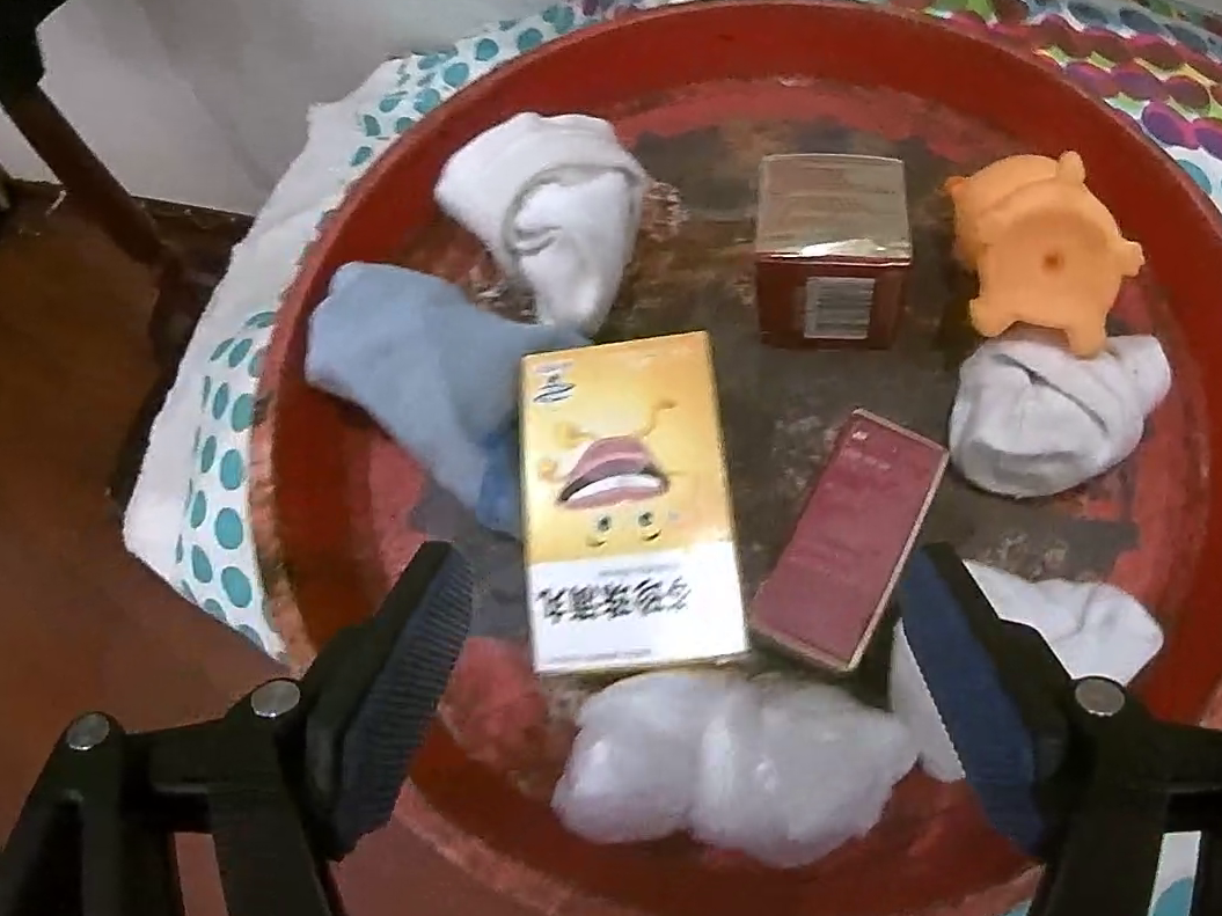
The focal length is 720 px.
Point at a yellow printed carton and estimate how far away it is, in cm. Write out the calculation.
Location: (633, 564)
Edge pixels: (524, 516), (728, 493)
Size in the image = sqrt((728 - 524)^2 + (516 - 493)^2) = 205 px
True size ≈ 5.1 cm
Depth = focal length * true size / size in the image = 720 * 5.1 / 205 = 17.9 cm
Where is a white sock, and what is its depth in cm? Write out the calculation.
Location: (549, 193)
Edge pixels: (499, 265), (627, 153)
Size in the image = sqrt((627 - 499)^2 + (265 - 153)^2) = 170 px
True size ≈ 5.4 cm
Depth = focal length * true size / size in the image = 720 * 5.4 / 170 = 22.9 cm
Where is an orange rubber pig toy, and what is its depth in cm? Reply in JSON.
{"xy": [1045, 246], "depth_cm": 17.6}
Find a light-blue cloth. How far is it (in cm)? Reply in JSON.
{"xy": [401, 345], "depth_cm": 19.0}
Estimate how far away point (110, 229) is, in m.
0.720
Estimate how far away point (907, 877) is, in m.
0.133
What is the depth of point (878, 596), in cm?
15.8
